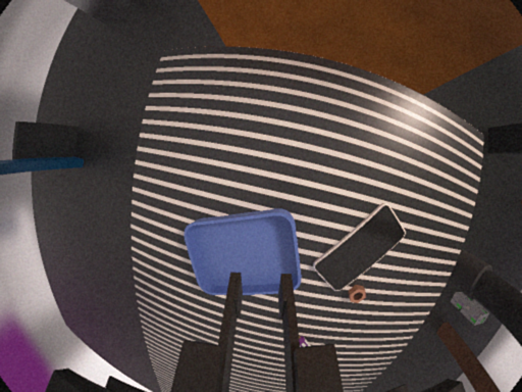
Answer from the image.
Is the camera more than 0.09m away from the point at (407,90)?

yes

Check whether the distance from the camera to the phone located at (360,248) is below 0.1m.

no

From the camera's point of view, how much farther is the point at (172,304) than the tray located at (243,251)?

about 0.045m

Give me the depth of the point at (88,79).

about 1.324m

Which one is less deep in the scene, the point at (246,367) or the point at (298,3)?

the point at (298,3)

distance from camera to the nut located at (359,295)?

about 0.263m

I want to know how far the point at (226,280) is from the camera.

about 0.292m

